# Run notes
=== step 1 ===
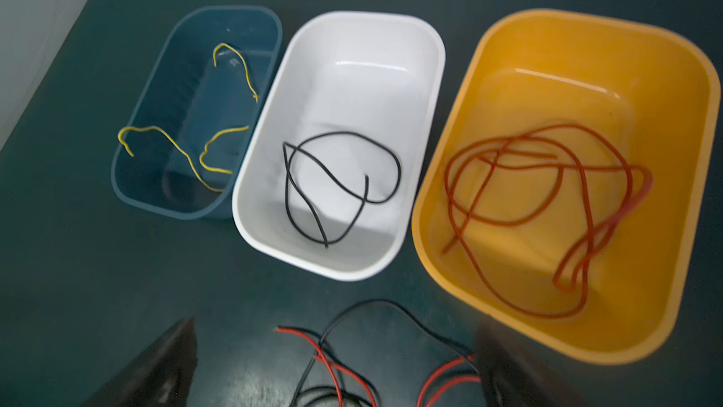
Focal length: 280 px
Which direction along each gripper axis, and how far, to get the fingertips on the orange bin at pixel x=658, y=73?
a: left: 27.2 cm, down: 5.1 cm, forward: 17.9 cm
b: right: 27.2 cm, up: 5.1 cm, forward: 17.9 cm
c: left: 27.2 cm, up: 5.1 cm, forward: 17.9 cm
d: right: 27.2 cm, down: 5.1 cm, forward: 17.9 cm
b: right: 27.2 cm, up: 5.1 cm, forward: 17.9 cm
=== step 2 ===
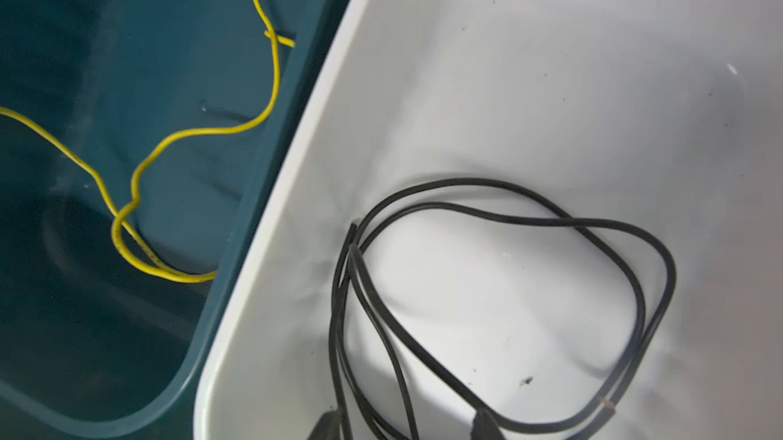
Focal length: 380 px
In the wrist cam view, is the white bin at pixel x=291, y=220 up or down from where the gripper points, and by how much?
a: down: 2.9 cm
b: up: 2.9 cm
b: up: 2.9 cm
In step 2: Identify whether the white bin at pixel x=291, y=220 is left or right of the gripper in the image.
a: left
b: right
a: left
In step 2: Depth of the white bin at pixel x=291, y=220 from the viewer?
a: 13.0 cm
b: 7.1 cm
a: 13.0 cm
